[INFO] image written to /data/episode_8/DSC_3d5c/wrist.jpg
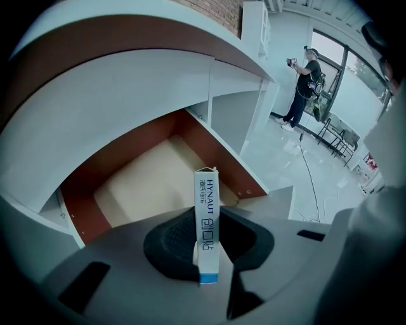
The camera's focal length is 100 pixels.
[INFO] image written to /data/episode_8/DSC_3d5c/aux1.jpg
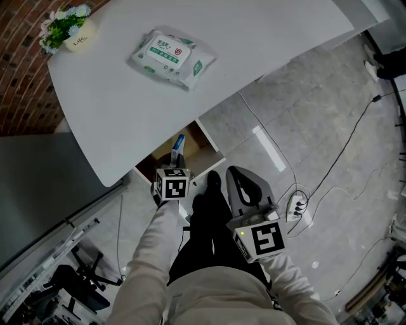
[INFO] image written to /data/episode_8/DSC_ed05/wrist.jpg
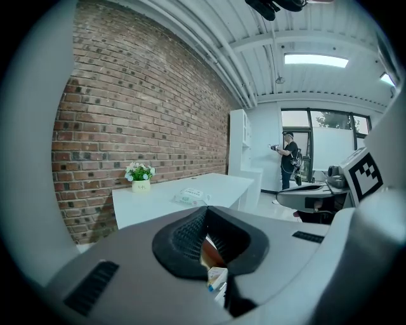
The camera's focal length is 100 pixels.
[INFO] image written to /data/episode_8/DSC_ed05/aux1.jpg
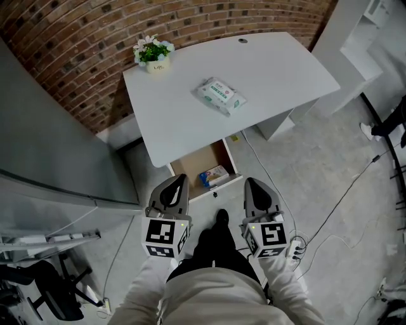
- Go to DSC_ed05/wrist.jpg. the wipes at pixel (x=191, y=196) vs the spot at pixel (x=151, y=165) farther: spot at pixel (x=151, y=165)
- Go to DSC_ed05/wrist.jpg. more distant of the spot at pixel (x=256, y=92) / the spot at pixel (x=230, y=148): spot at pixel (x=256, y=92)
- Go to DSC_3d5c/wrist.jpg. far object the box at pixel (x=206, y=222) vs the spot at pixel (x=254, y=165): spot at pixel (x=254, y=165)
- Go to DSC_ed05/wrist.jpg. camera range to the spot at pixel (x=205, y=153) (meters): 1.273
